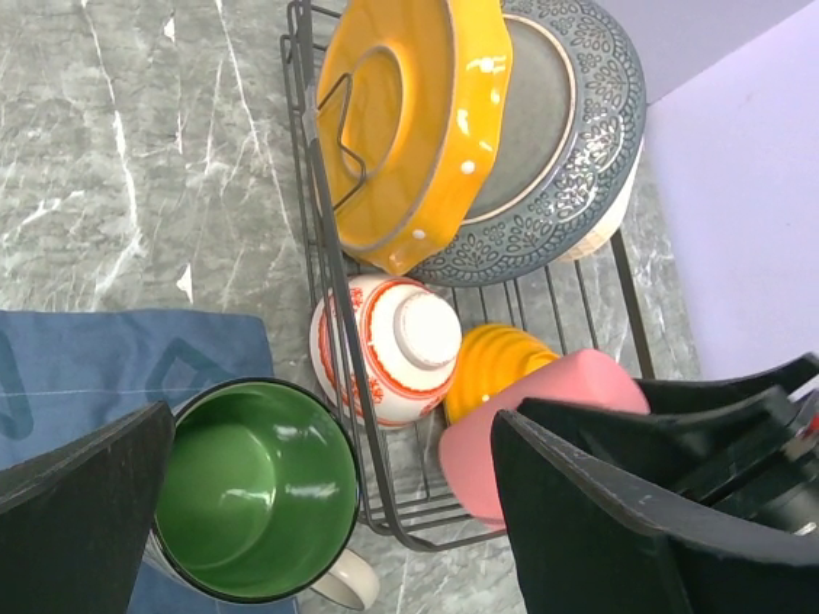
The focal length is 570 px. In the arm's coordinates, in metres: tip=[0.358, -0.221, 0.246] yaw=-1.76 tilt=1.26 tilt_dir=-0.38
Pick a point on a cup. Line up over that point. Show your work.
Cup: pixel (256, 516)
Where the gripper would land: (143, 485)
Offset right in the picture: about 0.066 m
Offset up in the picture: about -0.016 m
Picture right, in the arm's axes = (cos(yaw), sin(yaw)) = (cos(-1.76), sin(-1.76)) = (-0.188, -0.982)
Picture up, in the arm's axes = (-sin(yaw), cos(yaw)) = (0.982, -0.188)
Move = offset right * picture right + offset up * picture up = 0.066 * (-0.188, -0.982) + (-0.016) * (0.982, -0.188) = (-0.028, -0.062) m
Target = tip + move = (0.358, -0.221) + (-0.028, -0.062) = (0.330, -0.283) m
Length of the move = sqrt((-0.028)^2 + (-0.062)^2) = 0.068 m
Already lined up (within 0.02 m)? 0.068 >= 0.02, so no
